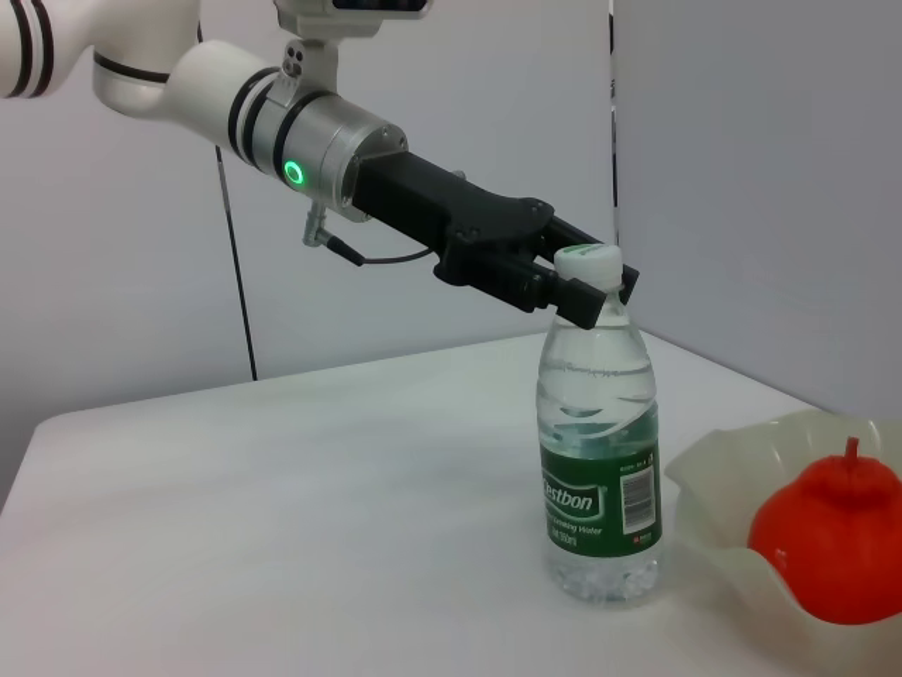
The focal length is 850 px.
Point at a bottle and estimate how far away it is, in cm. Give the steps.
Pixel: (596, 408)
Edge pixels: (589, 246), (606, 601)
Size in the image = √((606 − 589)² + (601 − 246)²) = 355 px
Physical size ≈ 18.4 cm
Depth = focal length × physical size ÷ size in the image = 850 × 18.4 ÷ 355 = 44.1 cm
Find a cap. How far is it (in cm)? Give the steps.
Pixel: (596, 264)
Edge pixels: (555, 267), (622, 267)
Size in the image = 622 − 555 = 67 px
Physical size ≈ 3.1 cm
Depth = focal length × physical size ÷ size in the image = 850 × 3.1 ÷ 67 = 39.3 cm
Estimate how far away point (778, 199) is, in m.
0.670
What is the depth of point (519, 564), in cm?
48.4
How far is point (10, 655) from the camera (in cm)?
43.7
